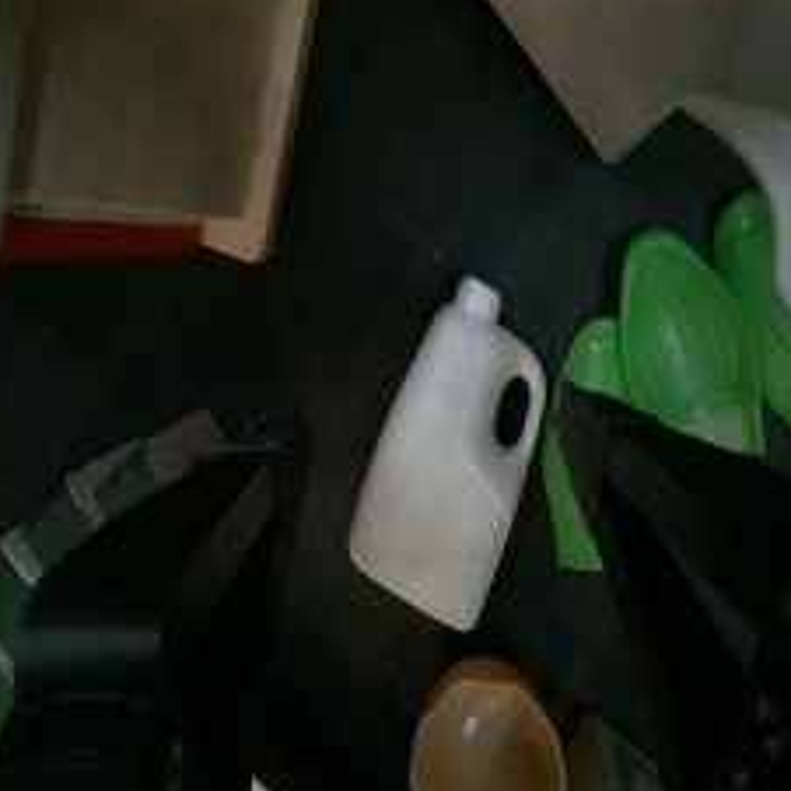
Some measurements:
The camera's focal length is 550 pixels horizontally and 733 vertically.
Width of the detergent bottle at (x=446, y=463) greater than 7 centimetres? Nope.
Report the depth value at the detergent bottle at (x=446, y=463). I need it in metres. 0.149 metres.
